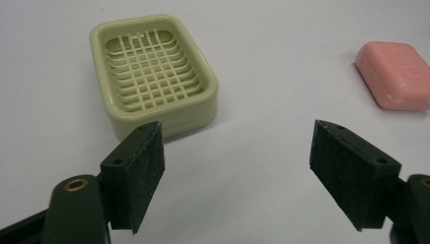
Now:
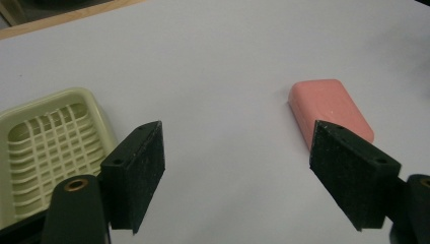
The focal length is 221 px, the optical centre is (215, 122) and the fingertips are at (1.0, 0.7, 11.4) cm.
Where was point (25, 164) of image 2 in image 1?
[122, 71]
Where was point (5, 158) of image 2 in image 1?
[107, 60]
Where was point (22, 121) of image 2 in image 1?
[117, 36]
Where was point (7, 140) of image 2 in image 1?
[105, 48]
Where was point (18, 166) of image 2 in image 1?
[116, 71]
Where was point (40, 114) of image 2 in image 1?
[132, 33]
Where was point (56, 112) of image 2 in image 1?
[145, 34]
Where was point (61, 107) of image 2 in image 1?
[150, 30]
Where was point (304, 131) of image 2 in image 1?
[375, 87]
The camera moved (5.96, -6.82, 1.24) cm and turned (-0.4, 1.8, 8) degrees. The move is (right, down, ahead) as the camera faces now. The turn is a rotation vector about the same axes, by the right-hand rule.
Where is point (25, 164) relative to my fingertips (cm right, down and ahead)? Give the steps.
Same point in image 1: (122, 71)
Lens distortion: small
Corrected for the turn = (122, 71) rotated by (0.4, -1.8, -8) degrees = (107, 83)
Disparity in x = 107 - 25 = 82 px
Pixels from centre = 107 - 215 = -108 px
Depth = (focal length * move right - pixels from centre * move ahead) / disparity = (221 * 5.96 - (-108) * 1.24) / 82 = (1317.16 - (-133.92)) / 82 = 1451.08 / 82 = 17.7 cm
Right of the camera = (x - centre x) * depth / focal length = (25 - 215) * 17.7 / 221 = -15.2 cm
Down from the camera = (y - centre y) * depth / focal length = (164 - 122) * 17.7 / 221 = 3.4 cm
From the fingertips = (right, down, depth) - fingertips = (-15.2, 3.4, 17.7) - (1.0, 0.7, 11.4) = (-16.2, 2.7, 6.3) cm
Between the fingers? no
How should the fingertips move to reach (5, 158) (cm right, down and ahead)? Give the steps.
Same point in image 1: (107, 60)
Lens distortion: small
Corrected for the turn = (107, 60) rotated by (0.4, -1.8, -8) degrees = (90, 74)
Disparity in x = 90 - 5 = 85 px
Pixels from centre = 90 - 215 = -125 px
Depth = (focal length * move right - pixels from centre * move ahead) / disparity = (221 * 5.96 - (-125) * 1.24) / 85 = (1317.16 - (-155)) / 85 = 1472.16 / 85 = 17.3 cm
Right of the camera ≈ -16.6 cm
Down from the camera ≈ 2.8 cm
From the fingertips = (right, down, depth) - fingertips = (-16.6, 2.8, 17.3) - (1.0, 0.7, 11.4) = (-17.6, 2.1, 5.9) cm
Between the fingers? no
